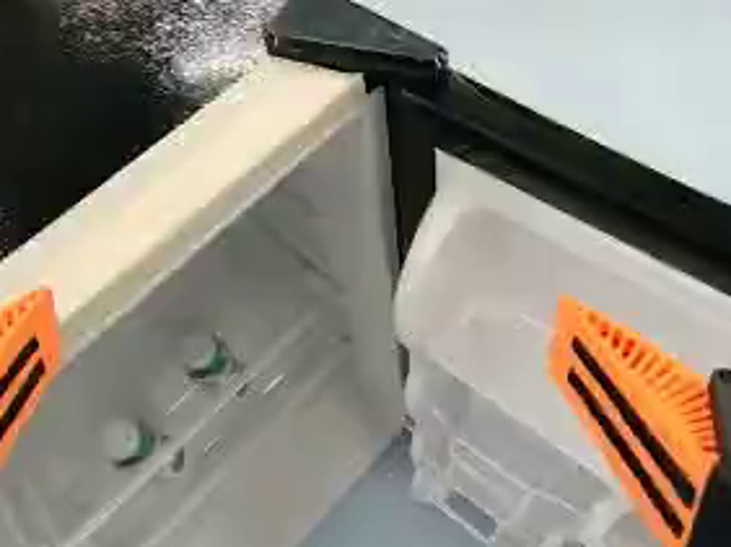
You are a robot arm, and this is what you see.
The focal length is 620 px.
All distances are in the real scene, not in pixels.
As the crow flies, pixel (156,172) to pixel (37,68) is 12.5 centimetres.
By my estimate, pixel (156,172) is 29.5 centimetres from the camera.
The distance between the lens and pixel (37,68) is 34.0 centimetres.
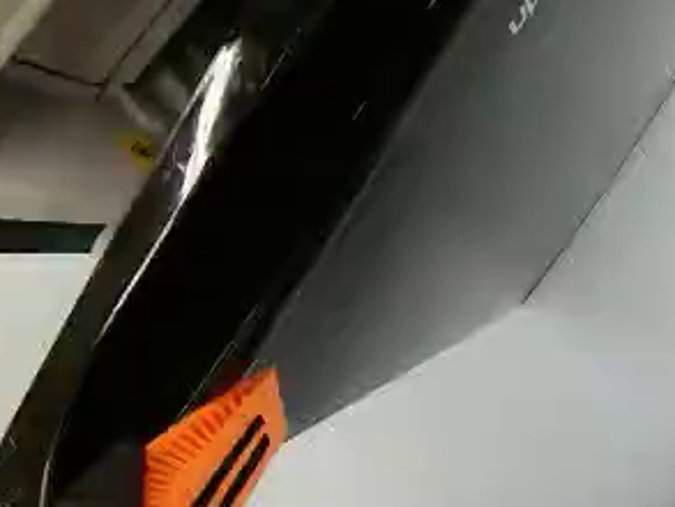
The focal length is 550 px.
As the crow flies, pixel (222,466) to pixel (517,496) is 84.0 centimetres.
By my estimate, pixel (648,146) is 77.5 centimetres from the camera.
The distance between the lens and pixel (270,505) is 106.2 centimetres.
